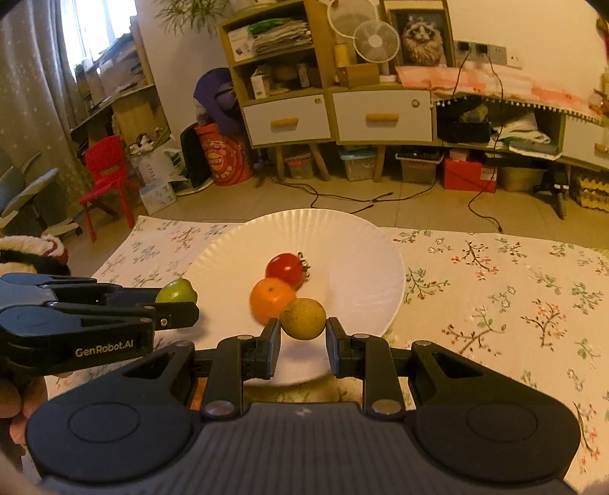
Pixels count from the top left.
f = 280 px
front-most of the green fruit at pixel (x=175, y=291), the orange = green fruit
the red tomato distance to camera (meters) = 0.26
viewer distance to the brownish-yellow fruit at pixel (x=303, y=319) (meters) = 0.14
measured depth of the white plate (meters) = 0.27
